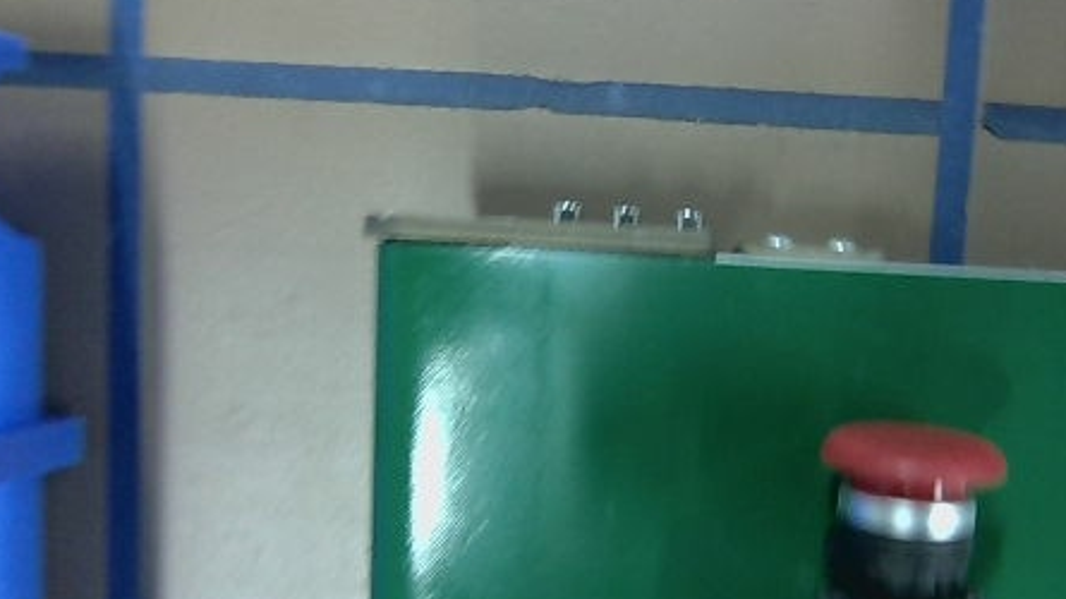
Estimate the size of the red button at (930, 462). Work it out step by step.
Physical span: about 4.1 cm
Opposite edges: (822, 451), (1005, 471)
Span in pixels = sqrt((1005 - 822)^2 + (471 - 451)^2) = 184 px
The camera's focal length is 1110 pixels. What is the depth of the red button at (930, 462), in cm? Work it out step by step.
Depth = focal length * physical span / span in pixels = 1110 * 4.1 / 184 = 24.7 cm
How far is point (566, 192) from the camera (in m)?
0.325
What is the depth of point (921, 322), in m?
0.257
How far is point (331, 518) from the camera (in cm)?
33.5
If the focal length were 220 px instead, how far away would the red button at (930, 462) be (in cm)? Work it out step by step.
Depth = focal length * physical span / span in pixels = 220 * 4.1 / 184 = 4.9 cm
